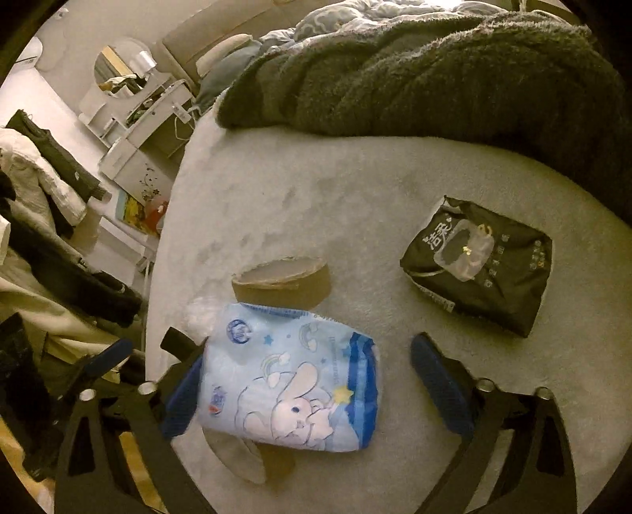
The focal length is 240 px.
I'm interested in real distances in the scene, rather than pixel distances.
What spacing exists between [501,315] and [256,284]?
0.112m

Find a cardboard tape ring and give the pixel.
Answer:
[281, 283]

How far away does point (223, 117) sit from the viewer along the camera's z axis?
351 mm

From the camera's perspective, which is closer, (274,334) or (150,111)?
(274,334)

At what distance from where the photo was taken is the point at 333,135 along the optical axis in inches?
8.46

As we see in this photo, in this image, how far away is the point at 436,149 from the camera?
147 millimetres

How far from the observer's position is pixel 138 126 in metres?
0.981

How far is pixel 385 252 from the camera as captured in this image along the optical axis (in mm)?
134

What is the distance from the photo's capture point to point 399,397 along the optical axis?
0.095 m

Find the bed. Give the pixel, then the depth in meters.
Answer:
(355, 189), 0.168 meters

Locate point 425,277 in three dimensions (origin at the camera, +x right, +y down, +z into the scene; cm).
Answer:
(5.0, 0.5, 10.3)

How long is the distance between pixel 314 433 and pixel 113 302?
697 millimetres

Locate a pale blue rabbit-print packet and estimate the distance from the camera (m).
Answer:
[292,380], 0.084 m

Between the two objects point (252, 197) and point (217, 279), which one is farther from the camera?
point (252, 197)

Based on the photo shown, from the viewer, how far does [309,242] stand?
0.163m

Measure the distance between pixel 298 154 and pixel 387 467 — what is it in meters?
0.261

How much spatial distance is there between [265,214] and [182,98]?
1.426m

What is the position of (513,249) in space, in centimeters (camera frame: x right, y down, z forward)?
(9.2, -0.8, 8.5)

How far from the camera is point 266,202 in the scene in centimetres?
21.3

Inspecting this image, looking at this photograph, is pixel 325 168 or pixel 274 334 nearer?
pixel 274 334

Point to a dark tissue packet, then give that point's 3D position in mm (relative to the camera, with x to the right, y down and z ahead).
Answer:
(480, 264), at (74, -1, 91)
